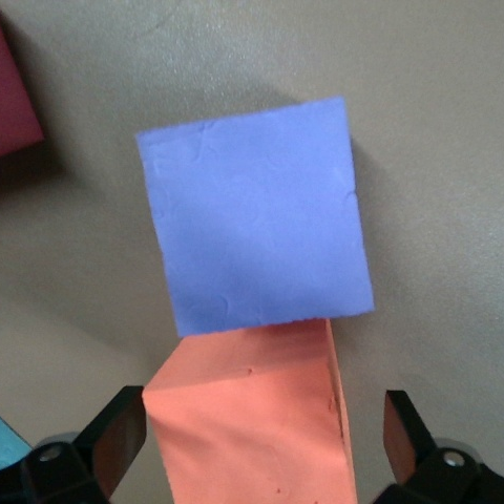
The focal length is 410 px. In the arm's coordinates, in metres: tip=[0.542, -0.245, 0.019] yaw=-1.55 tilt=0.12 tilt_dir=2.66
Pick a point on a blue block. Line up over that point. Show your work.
Blue block: pixel (253, 200)
Where the gripper would land: (265, 410)
Error right in the picture ≈ 0.004 m
Error up in the picture ≈ 0.086 m
Picture right, in the arm's axes = (cos(yaw), sin(yaw)) = (cos(-1.55), sin(-1.55)) = (0.021, -1.000)
Picture up, in the arm's axes = (-sin(yaw), cos(yaw)) = (1.000, 0.021)
Move = error right × picture right + error up × picture up = 0.004 × (0.021, -1.000) + 0.086 × (1.000, 0.021) = (0.086, -0.002) m
Target = tip + move = (0.542, -0.245) + (0.086, -0.002) = (0.628, -0.247) m
Distance to move = √(0.086² + (-0.002)²) = 0.086 m
Lined up before moving (within 0.02 m)? 0.086 ≥ 0.02, so no
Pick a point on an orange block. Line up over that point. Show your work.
Orange block: pixel (247, 408)
Where the gripper would land: (265, 410)
Error right in the picture ≈ -0.002 m
Error up in the picture ≈ 0.021 m
Picture right, in the arm's axes = (cos(yaw), sin(yaw)) = (cos(-1.55), sin(-1.55)) = (0.021, -1.000)
Picture up, in the arm's axes = (-sin(yaw), cos(yaw)) = (1.000, 0.021)
Move = error right × picture right + error up × picture up = -0.002 × (0.021, -1.000) + 0.021 × (1.000, 0.021) = (0.021, 0.002) m
Target = tip + move = (0.542, -0.245) + (0.021, 0.002) = (0.563, -0.243) m
Distance to move = √(0.021² + 0.002²) = 0.021 m
Lined up before moving (within 0.02 m)? 0.021 ≥ 0.02, so no
